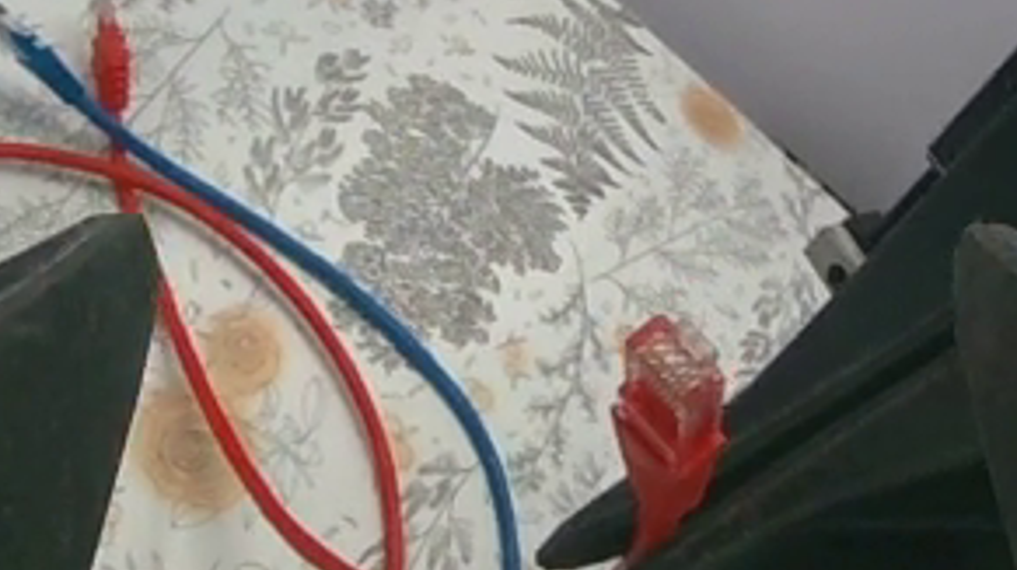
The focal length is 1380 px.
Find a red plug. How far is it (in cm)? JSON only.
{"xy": [672, 379], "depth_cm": 18.4}
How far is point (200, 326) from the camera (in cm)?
47.2
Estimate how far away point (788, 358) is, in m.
0.217
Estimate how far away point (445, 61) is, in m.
0.630
